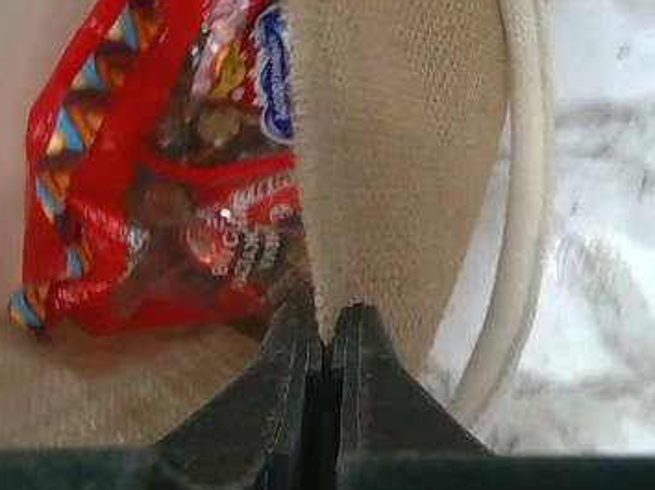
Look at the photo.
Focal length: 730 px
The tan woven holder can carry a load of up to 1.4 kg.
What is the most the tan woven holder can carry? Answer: Up to 1.4 kg
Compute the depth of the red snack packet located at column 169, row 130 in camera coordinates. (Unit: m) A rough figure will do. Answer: About 0.29 m.
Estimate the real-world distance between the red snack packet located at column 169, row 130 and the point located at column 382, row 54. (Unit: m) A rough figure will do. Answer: About 0.17 m.
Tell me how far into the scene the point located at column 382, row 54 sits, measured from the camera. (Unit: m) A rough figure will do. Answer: About 0.14 m.
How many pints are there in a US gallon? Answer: There are 8 pints in a US gallon.
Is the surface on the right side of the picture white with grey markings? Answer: Yes, it is white with grey markings.
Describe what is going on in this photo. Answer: A shiny red snack packet with a colorful patterned edge lies inside a tan woven holder that has a pale, rope-like handle. The dark jaws of a gripper reach in from the bottom, at the edge of the woven material. A white surface with grey markings shows on the right.
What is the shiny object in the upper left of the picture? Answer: A red snack packet
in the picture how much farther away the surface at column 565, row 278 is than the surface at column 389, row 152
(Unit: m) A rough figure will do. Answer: About 0.23 m.
